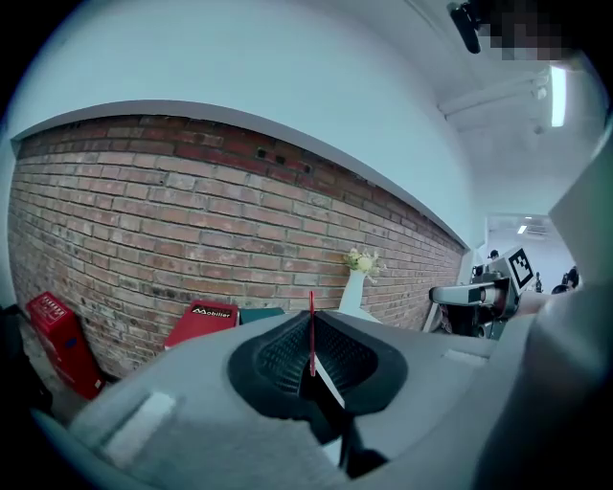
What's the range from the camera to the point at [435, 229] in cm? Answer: approx. 113.4 centimeters
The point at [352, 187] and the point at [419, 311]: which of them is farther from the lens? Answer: the point at [419, 311]
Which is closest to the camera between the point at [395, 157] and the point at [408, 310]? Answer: the point at [395, 157]
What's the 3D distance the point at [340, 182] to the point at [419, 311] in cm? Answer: approx. 150.1 centimeters
